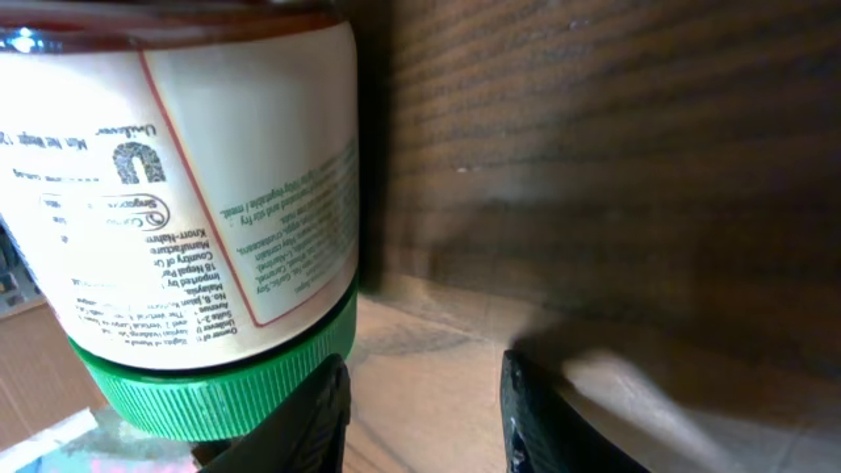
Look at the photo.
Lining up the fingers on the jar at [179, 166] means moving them 0.04m left and 0.05m up.
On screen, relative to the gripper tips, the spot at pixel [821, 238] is higher.
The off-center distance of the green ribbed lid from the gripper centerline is 0.04m left.
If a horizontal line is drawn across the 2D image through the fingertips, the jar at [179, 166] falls above it.
